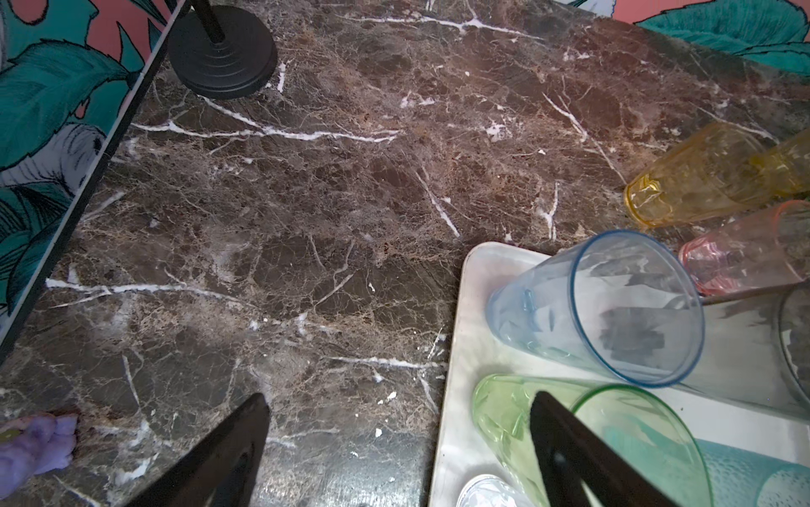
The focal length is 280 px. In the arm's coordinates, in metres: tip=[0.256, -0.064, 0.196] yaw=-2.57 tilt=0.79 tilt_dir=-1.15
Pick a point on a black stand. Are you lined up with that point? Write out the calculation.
Black stand: pixel (223, 55)
Where the gripper would land if lowered straight down: (369, 365)
Gap right in the picture ≈ -0.168 m
Gap up in the picture ≈ 0.299 m
Picture right, in the arm's axes = (cos(yaw), sin(yaw)) = (cos(-2.57), sin(-2.57)) = (-0.841, -0.541)
Picture up, in the arm's axes = (-sin(yaw), cos(yaw)) = (0.541, -0.841)
Move = gap right · picture right + gap up · picture up = -0.168 · (-0.841, -0.541) + 0.299 · (0.541, -0.841) = (0.303, -0.161) m
Goal = tip + move = (0.256, -0.064) + (0.303, -0.161) = (0.559, -0.225) m
Distance to move = √(0.303² + (-0.161)²) = 0.343 m
Lined up (within 0.02 m)? 0.343 ≥ 0.02, so no
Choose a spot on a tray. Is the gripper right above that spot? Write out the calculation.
Tray: pixel (732, 426)
Where the gripper would land if lowered straight down: (369, 365)
Gap right in the picture ≈ 0.377 m
Gap up in the picture ≈ -0.061 m
Picture right, in the arm's axes = (cos(yaw), sin(yaw)) = (cos(-2.57), sin(-2.57)) = (-0.841, -0.541)
Picture up, in the arm's axes = (-sin(yaw), cos(yaw)) = (0.541, -0.841)
Move = gap right · picture right + gap up · picture up = 0.377 · (-0.841, -0.541) + (-0.061) · (0.541, -0.841) = (-0.350, -0.153) m
Goal = tip + move = (0.256, -0.064) + (-0.350, -0.153) = (-0.094, -0.217) m
Distance to move = √((-0.350)² + (-0.153)²) = 0.382 m
Lined up (within 0.02 m)? 0.382 ≥ 0.02, so no
